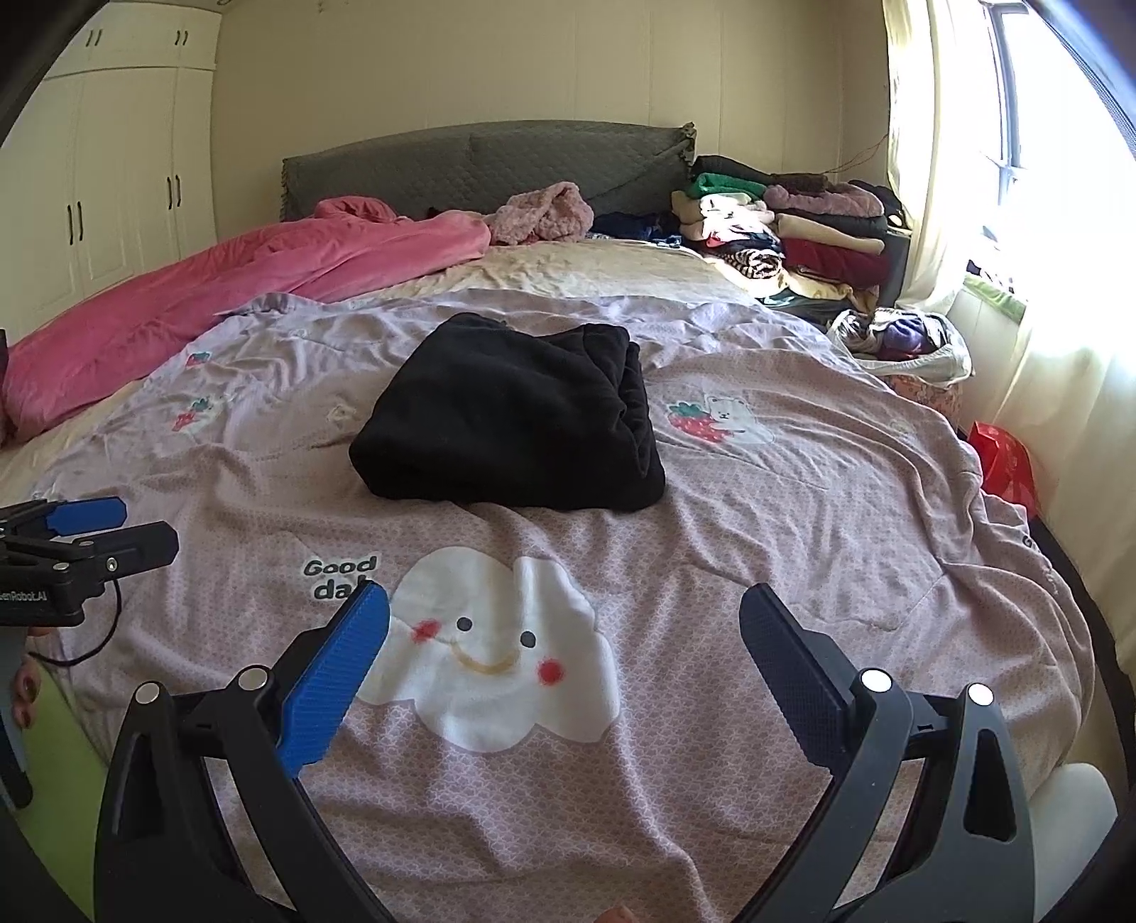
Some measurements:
What's the minimum gripper opening that fits around the garment at column 512, row 419?
(A) 184 millimetres
(B) 286 millimetres
Answer:
(A) 184 millimetres
I want to know how far the garment at column 512, row 419 is from the quilt at column 817, row 512.
(A) 217 millimetres
(B) 112 millimetres
Answer:
(A) 217 millimetres
